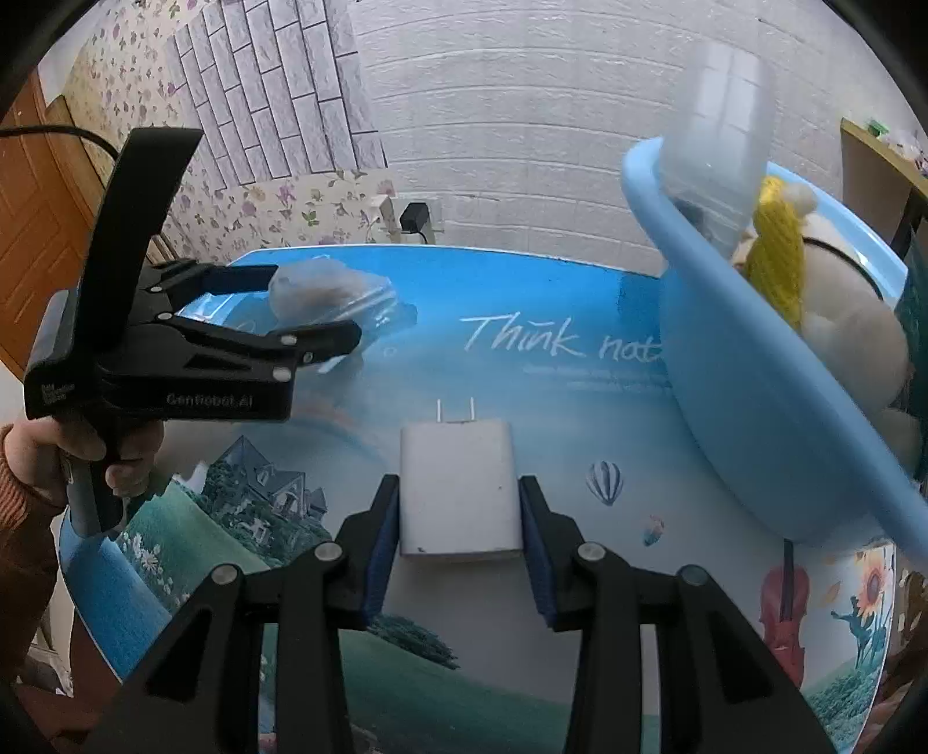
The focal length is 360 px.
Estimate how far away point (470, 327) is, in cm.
18.7
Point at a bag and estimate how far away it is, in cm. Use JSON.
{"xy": [325, 296], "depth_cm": 16.6}
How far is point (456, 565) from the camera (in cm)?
11.9
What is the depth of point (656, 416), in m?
0.145
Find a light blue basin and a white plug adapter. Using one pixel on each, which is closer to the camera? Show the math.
Light blue basin: pixel (754, 406), depth ~ 8.0 cm
White plug adapter: pixel (459, 488), depth ~ 10.5 cm
Comparison: 8.0 < 10.5
Closer: light blue basin
